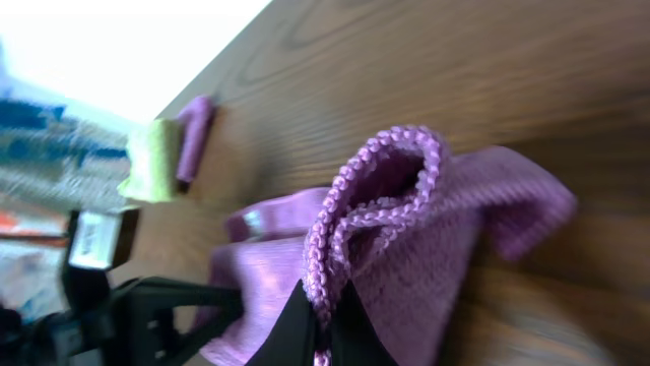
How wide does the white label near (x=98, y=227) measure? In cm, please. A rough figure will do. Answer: That'd be about 3 cm.
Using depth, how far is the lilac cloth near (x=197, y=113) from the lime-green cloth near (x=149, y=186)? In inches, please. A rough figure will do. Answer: Close to 5 in.
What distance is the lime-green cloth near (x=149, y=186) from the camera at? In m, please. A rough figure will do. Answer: About 0.46 m from the camera.
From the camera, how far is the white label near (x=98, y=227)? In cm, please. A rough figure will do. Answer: The white label near (x=98, y=227) sits about 22 cm away.
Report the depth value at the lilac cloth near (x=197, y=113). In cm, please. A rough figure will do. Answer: About 47 cm.
